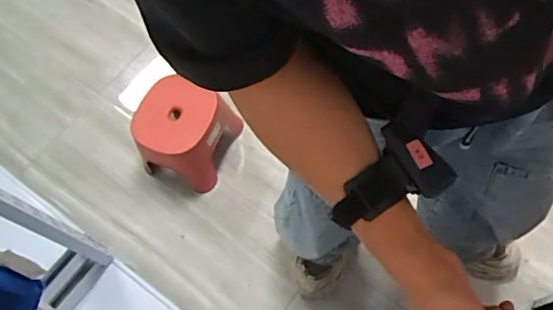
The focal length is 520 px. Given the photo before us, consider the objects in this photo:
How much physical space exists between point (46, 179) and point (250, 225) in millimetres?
618

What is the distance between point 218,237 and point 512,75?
1.056m

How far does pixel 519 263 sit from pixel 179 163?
83.7 cm

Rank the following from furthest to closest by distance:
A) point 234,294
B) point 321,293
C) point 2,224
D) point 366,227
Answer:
point 234,294 → point 321,293 → point 2,224 → point 366,227

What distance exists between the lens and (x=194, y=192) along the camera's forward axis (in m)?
1.338

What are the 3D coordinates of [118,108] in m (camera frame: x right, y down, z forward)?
(-0.432, -0.130, 1.459)

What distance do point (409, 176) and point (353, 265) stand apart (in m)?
0.834

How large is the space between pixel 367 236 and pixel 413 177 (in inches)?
2.45

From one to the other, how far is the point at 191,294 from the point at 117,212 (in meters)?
0.281

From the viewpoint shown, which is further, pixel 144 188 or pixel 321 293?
pixel 144 188

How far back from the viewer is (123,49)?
153.2 cm

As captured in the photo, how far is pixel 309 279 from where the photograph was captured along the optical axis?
1169mm

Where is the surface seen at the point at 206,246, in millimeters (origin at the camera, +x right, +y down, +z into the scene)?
(-171, 228, 1306)

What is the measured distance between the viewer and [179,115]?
4.021ft

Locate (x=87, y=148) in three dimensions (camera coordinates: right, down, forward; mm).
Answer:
(-502, -18, 1423)

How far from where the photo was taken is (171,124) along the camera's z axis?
122.5 cm

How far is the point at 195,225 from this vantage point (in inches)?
52.30

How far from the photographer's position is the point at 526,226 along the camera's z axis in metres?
0.788

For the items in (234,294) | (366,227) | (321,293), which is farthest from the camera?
(234,294)

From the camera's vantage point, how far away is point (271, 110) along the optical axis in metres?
0.423

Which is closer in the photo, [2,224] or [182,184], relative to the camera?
[2,224]

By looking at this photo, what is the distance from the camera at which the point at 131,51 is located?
60.14 inches

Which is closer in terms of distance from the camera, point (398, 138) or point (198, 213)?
point (398, 138)
